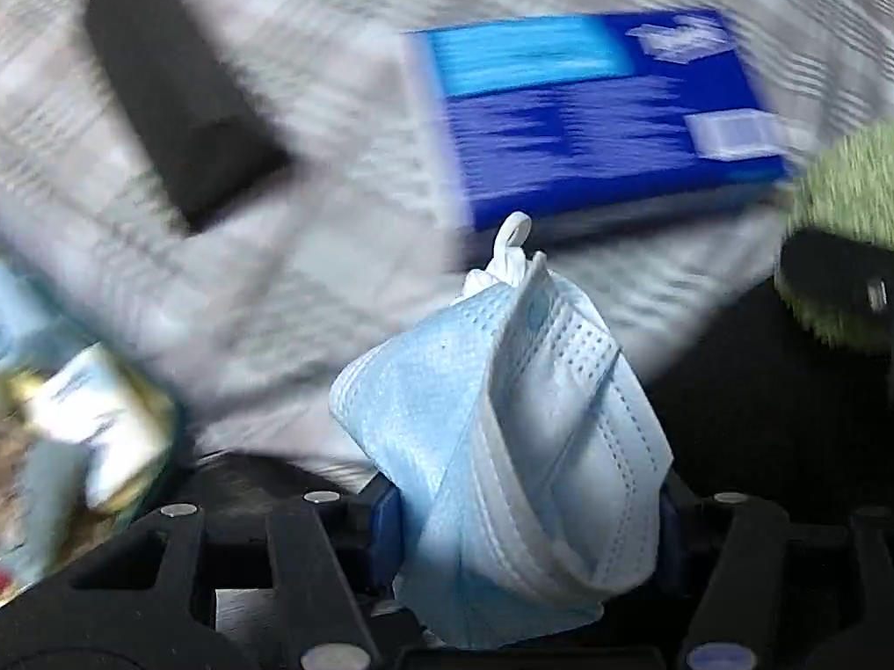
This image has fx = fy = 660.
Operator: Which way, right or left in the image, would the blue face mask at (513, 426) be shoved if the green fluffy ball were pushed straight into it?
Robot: left
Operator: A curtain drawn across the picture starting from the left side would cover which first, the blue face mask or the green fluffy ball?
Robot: the blue face mask
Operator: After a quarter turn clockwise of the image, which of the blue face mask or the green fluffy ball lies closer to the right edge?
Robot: the green fluffy ball
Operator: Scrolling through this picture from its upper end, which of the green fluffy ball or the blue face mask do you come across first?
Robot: the green fluffy ball
